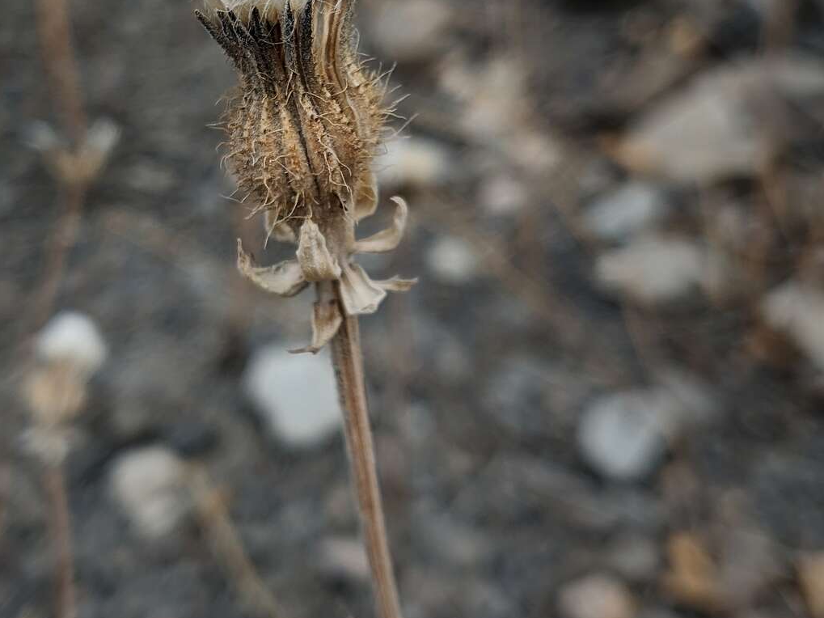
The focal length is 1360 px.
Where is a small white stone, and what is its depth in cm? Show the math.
Position in the image: (293, 395)
Endpoints: (260, 348), (327, 442)
Size in pixels = sqrt((327 - 260)**2 + (442 - 348)**2) = 115 px
Physical size ~ 2.0 cm
Distance from the camera = focal length * physical size / size in pixels = 1360 * 2.0 / 115 = 23.7 cm
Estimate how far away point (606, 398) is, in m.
0.231
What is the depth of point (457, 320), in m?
0.250
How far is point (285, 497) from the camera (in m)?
0.219
